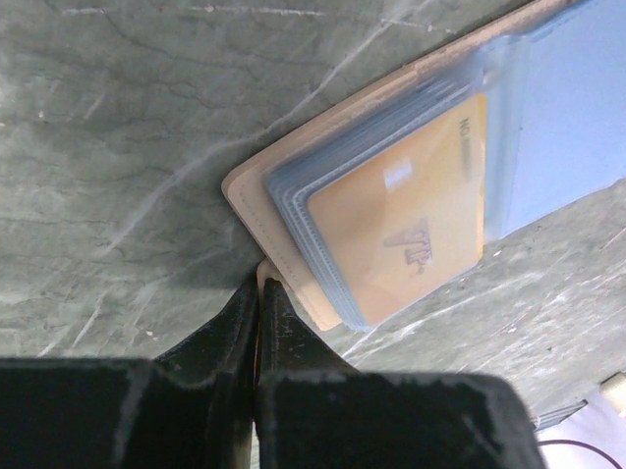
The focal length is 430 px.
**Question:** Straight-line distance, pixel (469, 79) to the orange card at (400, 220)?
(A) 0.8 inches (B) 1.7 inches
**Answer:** B

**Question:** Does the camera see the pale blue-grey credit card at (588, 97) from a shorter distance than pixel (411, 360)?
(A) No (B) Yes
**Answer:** B

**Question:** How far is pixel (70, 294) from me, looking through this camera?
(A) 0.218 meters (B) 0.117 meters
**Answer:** B

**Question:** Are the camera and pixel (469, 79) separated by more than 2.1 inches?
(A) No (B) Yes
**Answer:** B

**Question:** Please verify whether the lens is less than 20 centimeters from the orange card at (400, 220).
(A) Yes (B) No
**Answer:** A

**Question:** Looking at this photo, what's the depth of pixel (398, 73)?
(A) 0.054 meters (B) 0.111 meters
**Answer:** B

